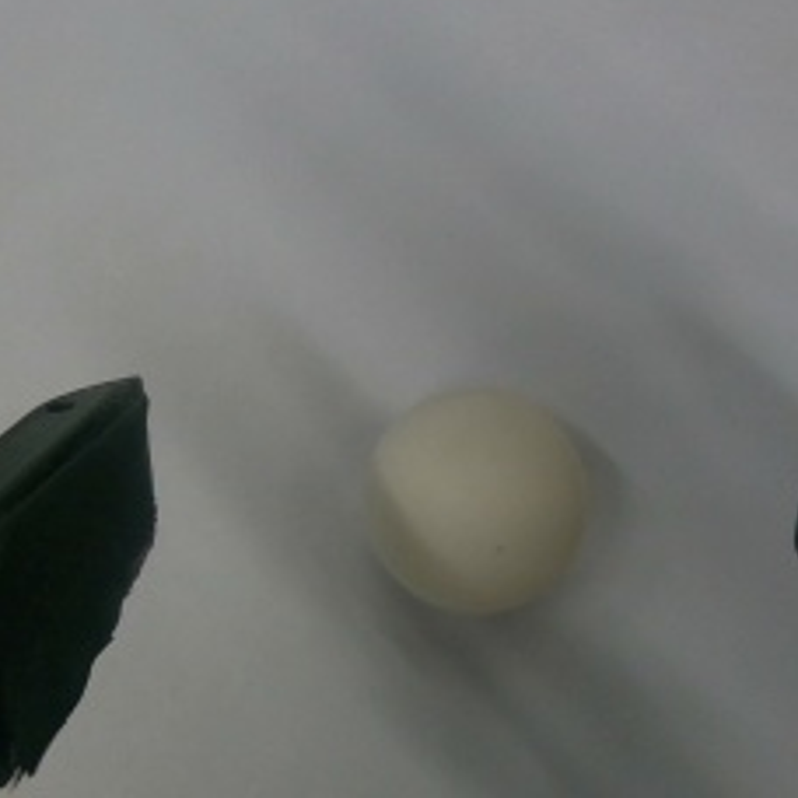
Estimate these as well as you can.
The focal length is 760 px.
A grasp on the small cream ball requires a jaw opening of about 38 mm.
The camera is separated from the small cream ball by 121 mm.
